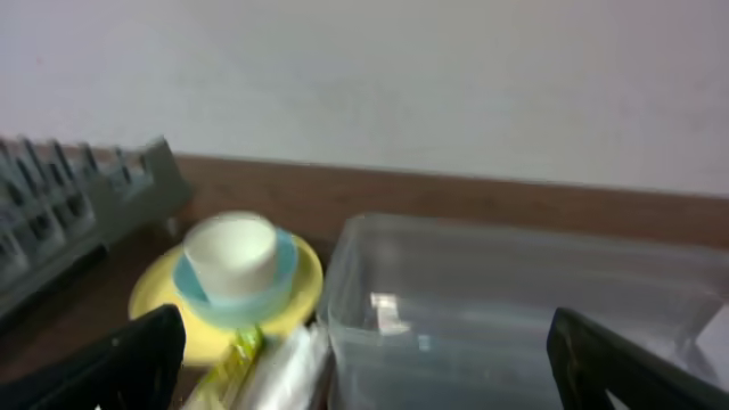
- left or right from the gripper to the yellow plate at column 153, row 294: left
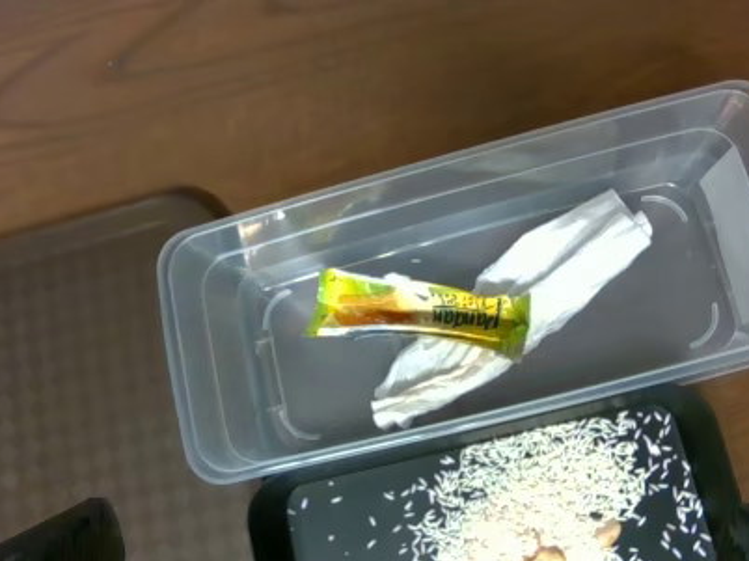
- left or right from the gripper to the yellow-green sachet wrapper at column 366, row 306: left
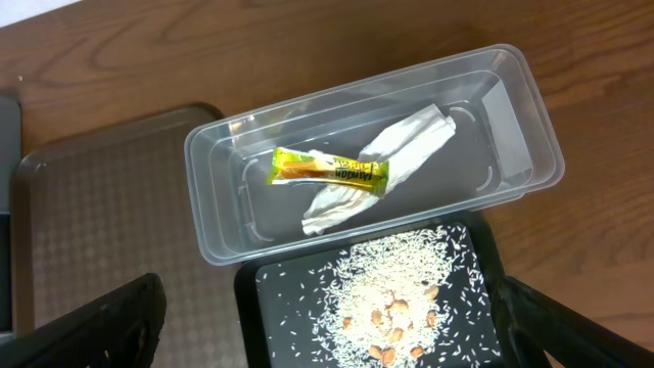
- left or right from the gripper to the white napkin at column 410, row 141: right
